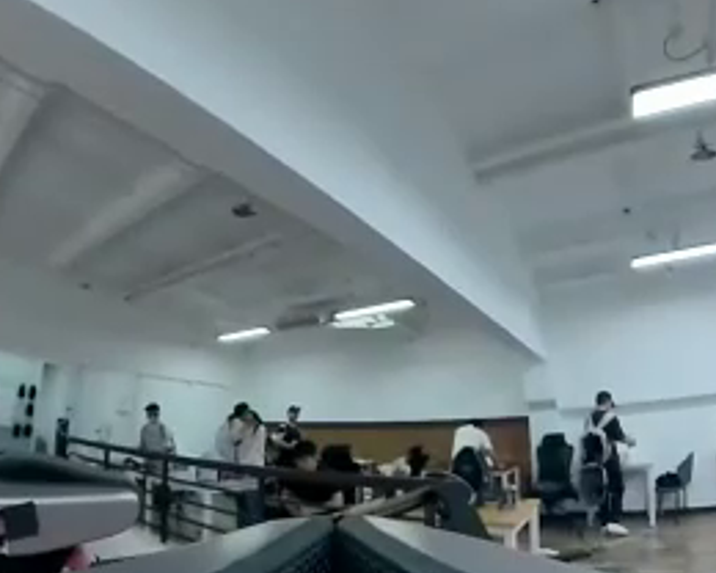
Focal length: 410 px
Operator: How far away does point (582, 238) sit from the point where this was shot? Answer in m. Format: JSON
Robot: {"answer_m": 4.53}
Operator: In this picture, how far from the camera is point (695, 505)? Answer in m. Format: JSON
Robot: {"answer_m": 3.83}
Operator: How much more remote from the camera is point (483, 166) than point (461, 263)? Answer in m. Format: JSON
Robot: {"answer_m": 0.67}
